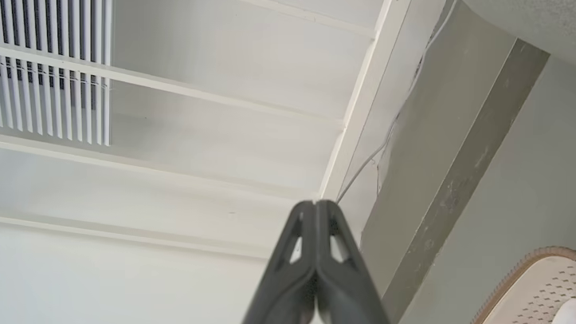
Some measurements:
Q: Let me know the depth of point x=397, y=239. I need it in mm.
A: Point x=397, y=239 sits about 874 millimetres away.
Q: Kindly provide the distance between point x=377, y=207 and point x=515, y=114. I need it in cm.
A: Roughly 43.7 centimetres in a straight line.
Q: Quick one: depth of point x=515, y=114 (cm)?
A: Roughly 67.4 centimetres.
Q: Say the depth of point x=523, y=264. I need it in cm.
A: Close to 42.0 centimetres.
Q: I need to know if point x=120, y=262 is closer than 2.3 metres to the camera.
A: yes
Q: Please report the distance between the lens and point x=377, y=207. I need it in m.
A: It's roughly 1.024 metres from the lens.
